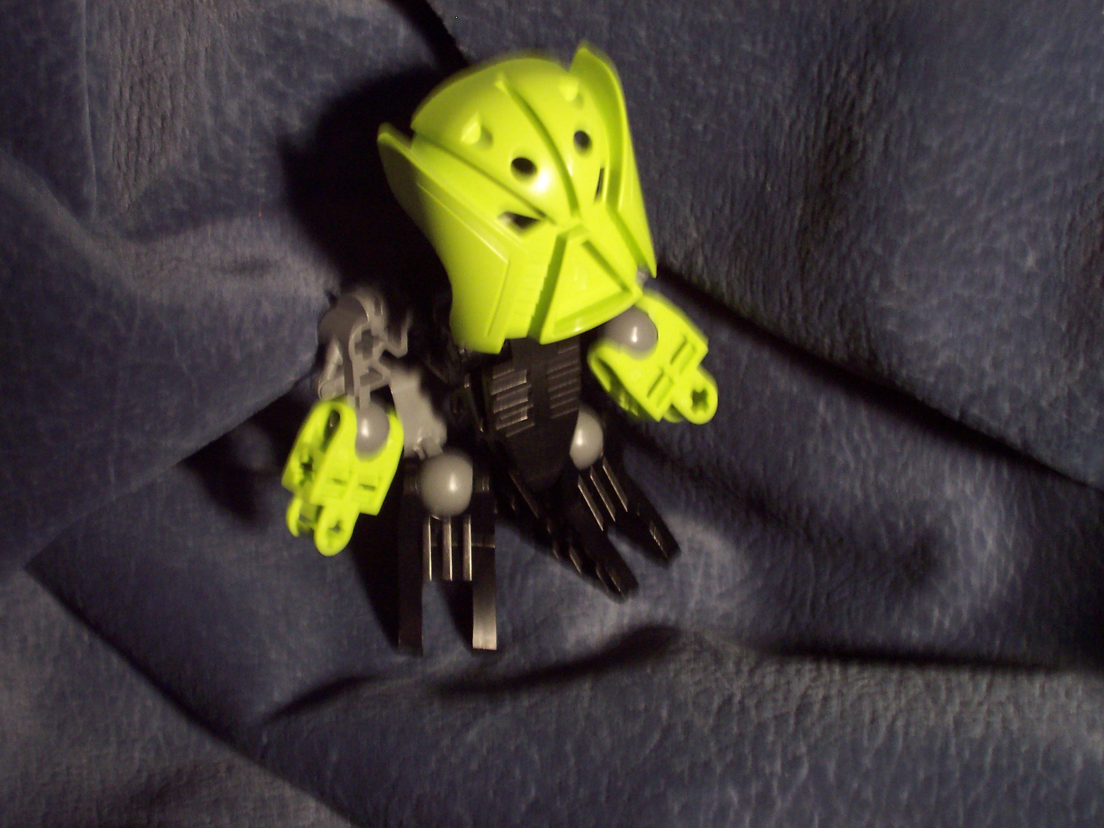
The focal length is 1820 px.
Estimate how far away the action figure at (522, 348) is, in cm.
29.9
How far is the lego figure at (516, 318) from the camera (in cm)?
29.9
